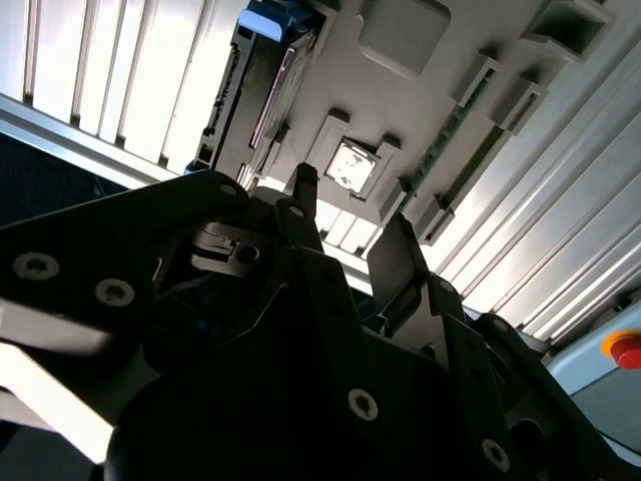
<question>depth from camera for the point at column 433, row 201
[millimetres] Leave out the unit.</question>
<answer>340</answer>
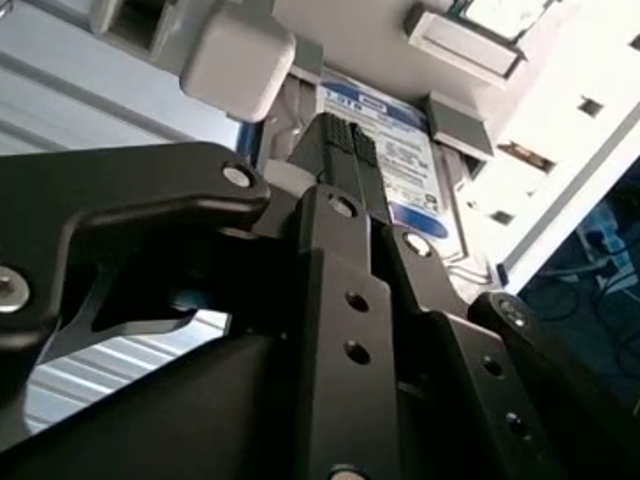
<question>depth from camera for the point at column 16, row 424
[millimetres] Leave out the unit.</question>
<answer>72</answer>
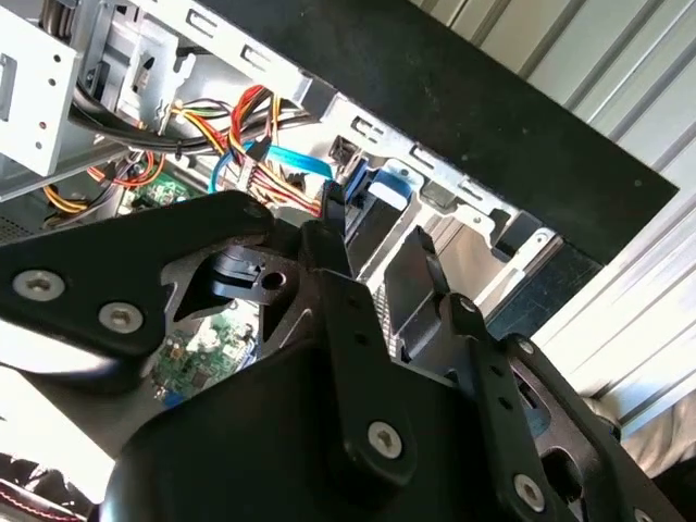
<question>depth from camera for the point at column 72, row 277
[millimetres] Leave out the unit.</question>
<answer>69</answer>
